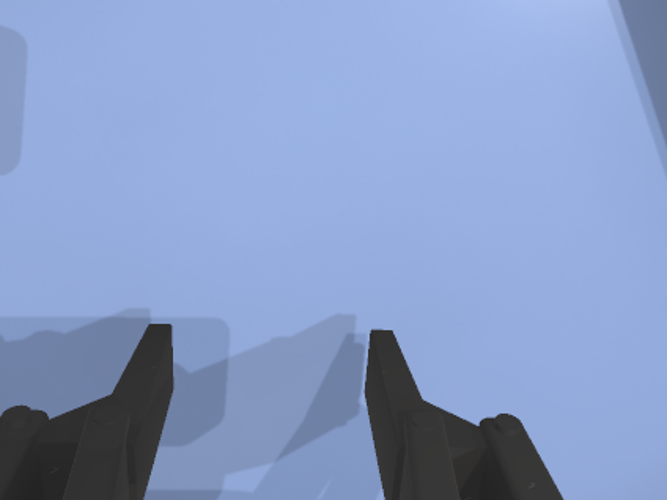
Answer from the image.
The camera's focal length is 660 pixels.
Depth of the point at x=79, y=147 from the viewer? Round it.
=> 15 cm
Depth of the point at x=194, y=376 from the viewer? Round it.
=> 17 cm
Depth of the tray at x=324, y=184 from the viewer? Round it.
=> 15 cm
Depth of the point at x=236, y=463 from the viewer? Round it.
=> 18 cm
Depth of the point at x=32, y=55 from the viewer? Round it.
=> 14 cm
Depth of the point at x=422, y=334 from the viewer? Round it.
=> 17 cm
